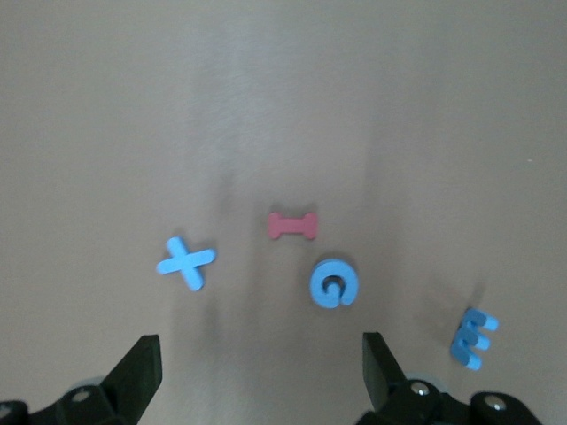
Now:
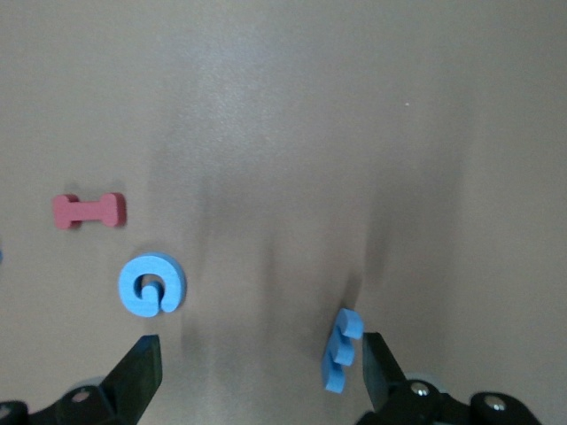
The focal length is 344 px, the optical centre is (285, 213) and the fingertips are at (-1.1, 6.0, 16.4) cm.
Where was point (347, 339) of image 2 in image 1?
[482, 331]
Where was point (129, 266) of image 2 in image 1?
[320, 269]
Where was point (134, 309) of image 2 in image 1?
[320, 301]
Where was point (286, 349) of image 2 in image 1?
[426, 337]
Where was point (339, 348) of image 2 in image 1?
[479, 337]
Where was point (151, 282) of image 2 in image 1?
[335, 281]
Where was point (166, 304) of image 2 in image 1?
[345, 298]
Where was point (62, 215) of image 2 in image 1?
[275, 228]
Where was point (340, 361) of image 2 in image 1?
[481, 347]
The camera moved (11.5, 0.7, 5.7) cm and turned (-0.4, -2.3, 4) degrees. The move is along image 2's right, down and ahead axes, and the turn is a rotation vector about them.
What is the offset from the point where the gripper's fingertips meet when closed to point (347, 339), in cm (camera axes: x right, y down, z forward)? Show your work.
Same point in image 1: (482, 331)
Lens distortion: small
Without the rotation = (482, 331) rotated by (0.4, 2.3, -4) degrees = (508, 316)
Disparity in x = 508 - 347 = 161 px
Pixels from centre = 508 - 285 = 223 px
Depth = (focal length * move right - pixels from centre * move ahead) / disparity = (344 * 11.5 - 223 * 5.7) / 161 = (3956 - 1271.1) / 161 = 2684.9 / 161 = 16.7 cm
Right of the camera = (x - centre x) * depth / focal length = (347 - 285) * 16.7 / 344 = 3.0 cm
Down from the camera = (y - centre y) * depth / focal length = (339 - 213) * 16.7 / 344 = 6.1 cm
From the fingertips = (right, down, depth) - fingertips = (3.0, 6.1, 16.7) - (-1.1, 6.0, 16.4) = (4.1, 0.1, 0.3) cm
Between the fingers? maybe
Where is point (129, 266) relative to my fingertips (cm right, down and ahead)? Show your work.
Same point in image 1: (320, 269)
Lens distortion: small
Without the rotation = (320, 269) rotated by (0.4, 2.3, -4) degrees = (338, 264)
Disparity in x = 338 - 129 = 209 px
Pixels from centre = 338 - 285 = 53 px
Depth = (focal length * move right - pixels from centre * move ahead) / disparity = (344 * 11.5 - 53 * 5.7) / 209 = (3956 - 302.1) / 209 = 3653.9 / 209 = 17.5 cm
Right of the camera = (x - centre x) * depth / focal length = (129 - 285) * 17.5 / 344 = -7.9 cm
Down from the camera = (y - centre y) * depth / focal length = (266 - 213) * 17.5 / 344 = 2.7 cm
From the fingertips = (right, down, depth) - fingertips = (-7.9, 2.7, 17.5) - (-1.1, 6.0, 16.4) = (-6.8, -3.3, 1.1) cm
Between the fingers? no
